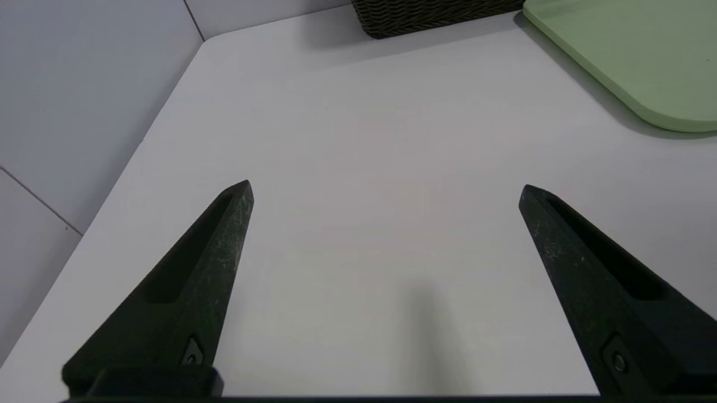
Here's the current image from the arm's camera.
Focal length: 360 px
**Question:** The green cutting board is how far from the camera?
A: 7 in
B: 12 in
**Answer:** B: 12 in

